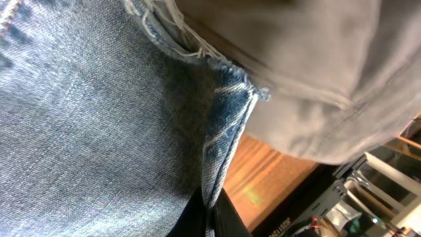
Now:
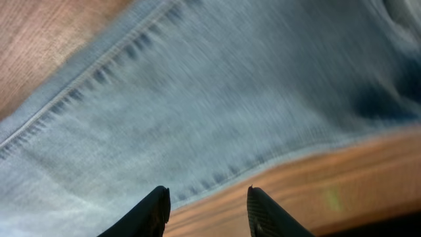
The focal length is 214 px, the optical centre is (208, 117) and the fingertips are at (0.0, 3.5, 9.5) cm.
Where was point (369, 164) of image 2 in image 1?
[264, 166]
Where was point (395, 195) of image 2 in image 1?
[287, 178]
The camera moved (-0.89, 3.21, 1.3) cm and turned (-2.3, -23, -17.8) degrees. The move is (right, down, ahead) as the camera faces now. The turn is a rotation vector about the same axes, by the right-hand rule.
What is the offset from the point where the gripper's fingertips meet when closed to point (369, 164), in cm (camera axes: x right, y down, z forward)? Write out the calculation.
In image 1: (264, 166)
Lens distortion: small
Without the rotation = (264, 166) rotated by (2.3, 23, 17.8) degrees = (348, 198)
Shift in y = 198 - 164 = 34 px
Pixels from centre = 198 - 117 = 81 px
Depth = (focal length * move down - pixels from centre * move ahead) / shift = (214 * 3.21 - 81 * 1.3) / 34 = (686.94 - 105.3) / 34 = 581.64 / 34 = 17.1 cm
Right of the camera = (x - centre x) * depth / focal length = (369 - 208) * 17.1 / 214 = 12.9 cm
Down from the camera = (y - centre y) * depth / focal length = (164 - 117) * 17.1 / 214 = 3.8 cm
Offset = (right, down, depth) - fingertips = (12.9, 3.8, 17.1) - (0.0, 3.5, 9.5) = (12.9, 0.3, 7.6) cm
Would closing now pinch that exact spot? no
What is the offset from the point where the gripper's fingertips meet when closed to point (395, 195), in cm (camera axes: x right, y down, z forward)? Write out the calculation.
In image 1: (287, 178)
Lens distortion: small
Without the rotation = (287, 178) rotated by (2.3, 23, 17.8) degrees = (375, 225)
Shift in y = 225 - 195 = 30 px
Pixels from centre = 225 - 117 = 108 px
Depth = (focal length * move down - pixels from centre * move ahead) / shift = (214 * 3.21 - 108 * 1.3) / 30 = (686.94 - 140.4) / 30 = 546.54 / 30 = 18.2 cm
Right of the camera: about 16.1 cm
Down from the camera: about 6.7 cm
Offset = (right, down, depth) - fingertips = (16.1, 6.7, 18.2) - (0.0, 3.5, 9.5) = (16.1, 3.2, 8.7) cm
Would closing now pinch that exact spot? no
